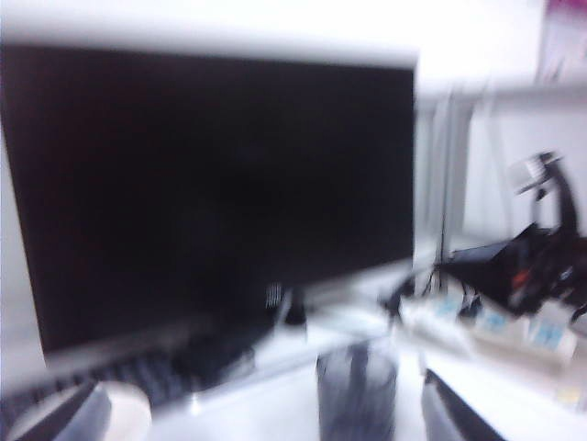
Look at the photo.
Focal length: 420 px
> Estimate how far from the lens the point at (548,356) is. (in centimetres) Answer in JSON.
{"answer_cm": 64.2}
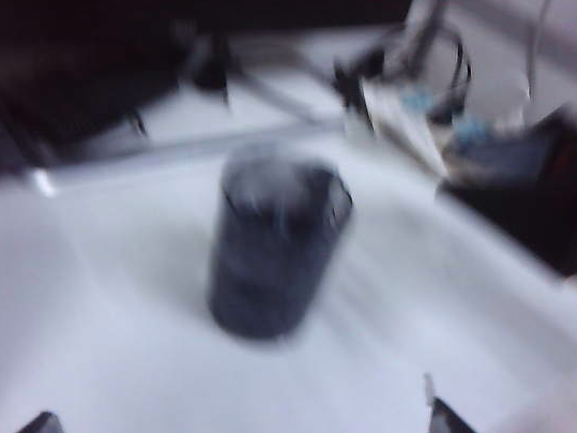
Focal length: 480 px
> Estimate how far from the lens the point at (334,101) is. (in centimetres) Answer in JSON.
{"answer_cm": 57.9}
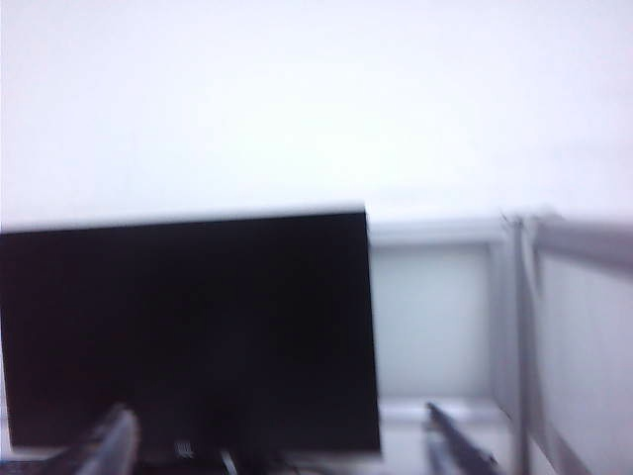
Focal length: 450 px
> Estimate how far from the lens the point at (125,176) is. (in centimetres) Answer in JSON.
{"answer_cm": 72.5}
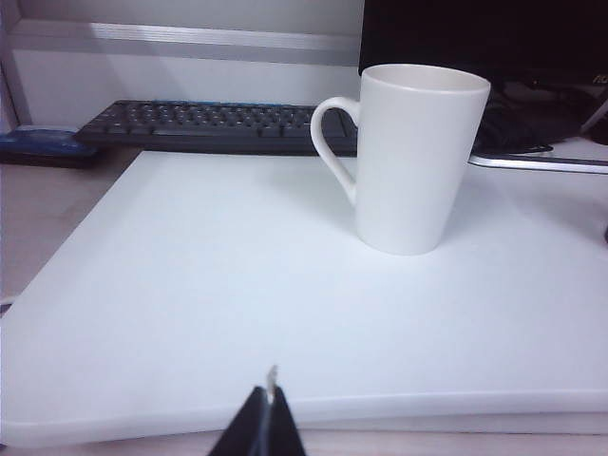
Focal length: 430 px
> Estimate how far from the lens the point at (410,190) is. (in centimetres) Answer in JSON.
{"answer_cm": 29.5}
